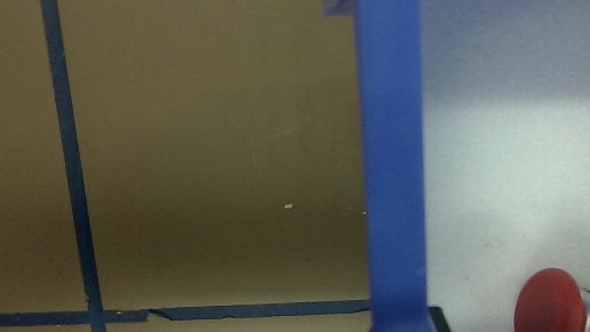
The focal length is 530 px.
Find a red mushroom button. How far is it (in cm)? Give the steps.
Pixel: (549, 317)
Edges: (513, 318), (587, 318)
Span in the image = 587 - 513 = 74 px
Real span: about 3.4 cm
Depth = focal length * real span / span in the image = 530 * 3.4 / 74 = 24.4 cm
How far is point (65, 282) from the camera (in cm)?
36.1
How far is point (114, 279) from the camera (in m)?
0.362
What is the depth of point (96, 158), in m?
0.344
